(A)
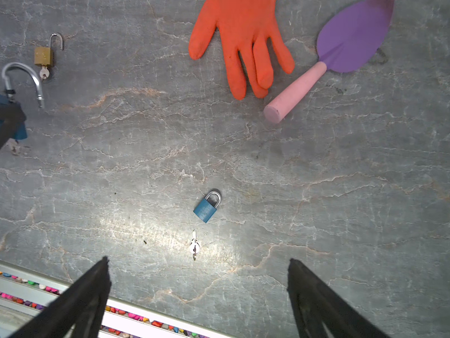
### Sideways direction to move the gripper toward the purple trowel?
right

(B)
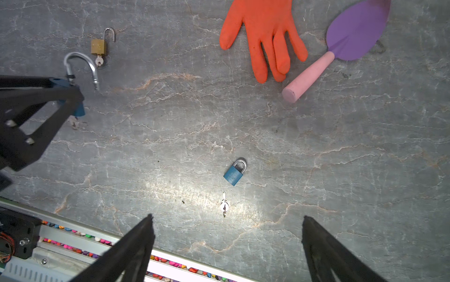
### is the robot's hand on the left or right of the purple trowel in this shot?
left

